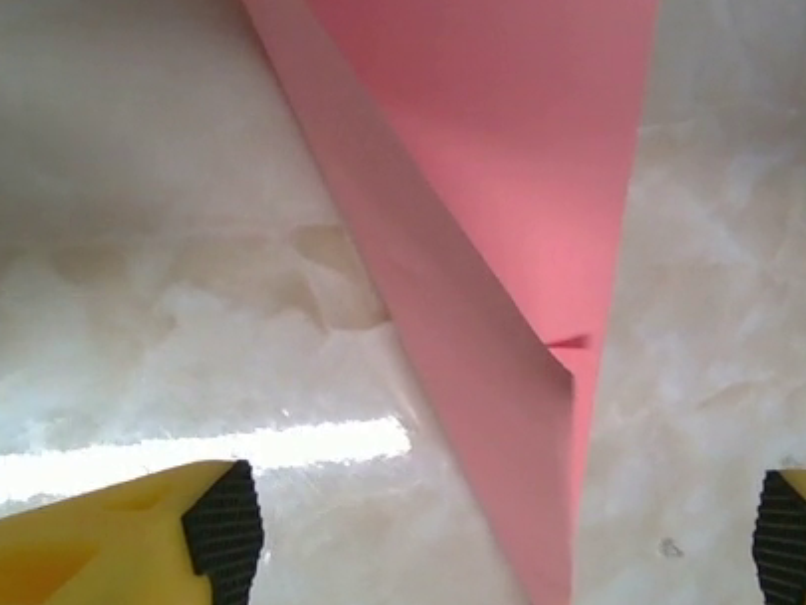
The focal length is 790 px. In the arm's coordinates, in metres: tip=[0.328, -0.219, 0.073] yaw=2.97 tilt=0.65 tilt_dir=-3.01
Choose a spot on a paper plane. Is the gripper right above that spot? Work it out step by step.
Paper plane: pixel (496, 132)
Spot straight below the gripper: (311, 335)
Error right in the image ≈ 0.040 m
Error up in the image ≈ 0.033 m
Image right, in the arm's axes = (cos(yaw), sin(yaw)) = (cos(2.97), sin(2.97)) = (-0.985, 0.171)
Image up, in the arm's axes = (-sin(yaw), cos(yaw)) = (-0.171, -0.985)
Move = error right · image right + error up · image up = 0.040 · (-0.985, 0.171) + 0.033 · (-0.171, -0.985) = (-0.045, -0.026) m
Goal = tip + move = (0.328, -0.219) + (-0.045, -0.026) = (0.283, -0.245) m
Distance to move = √((-0.045)² + (-0.026)²) = 0.052 m
Lined up (within 0.02 m)? 0.052 ≥ 0.02, so no
